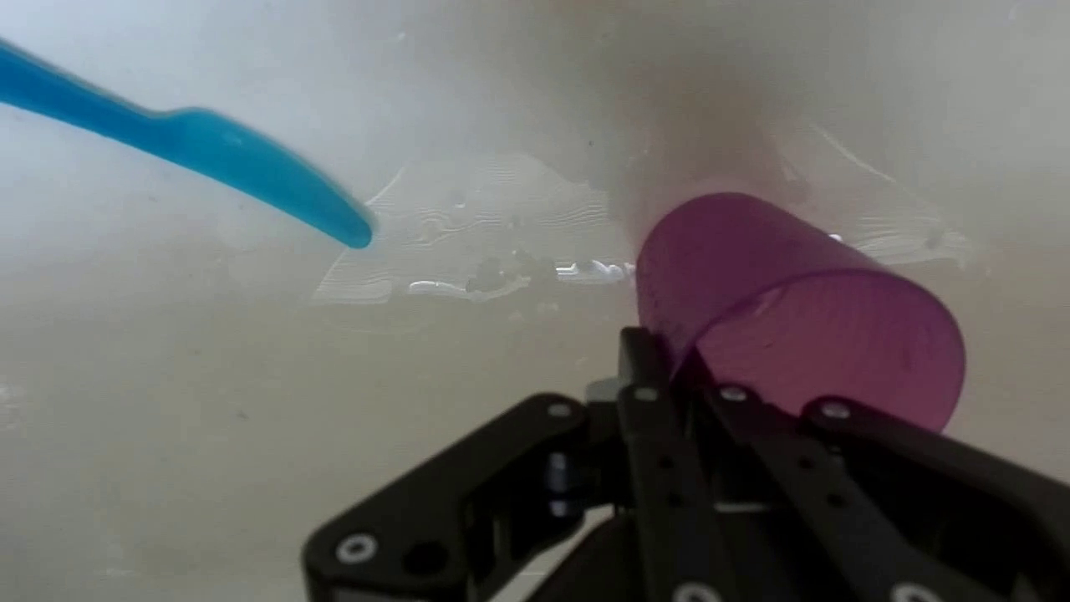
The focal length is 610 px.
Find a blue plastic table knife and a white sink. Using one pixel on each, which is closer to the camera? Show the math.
Blue plastic table knife: pixel (235, 159), depth ≈ 21.7 cm
White sink: pixel (292, 436), depth ≈ 28.1 cm
Compare the depths: 21.7 < 28.1
Closer to the camera: blue plastic table knife
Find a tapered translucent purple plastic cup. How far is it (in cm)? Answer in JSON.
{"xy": [727, 252], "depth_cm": 15.8}
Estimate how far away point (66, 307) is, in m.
0.253
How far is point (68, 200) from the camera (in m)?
0.231
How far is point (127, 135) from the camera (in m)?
0.214
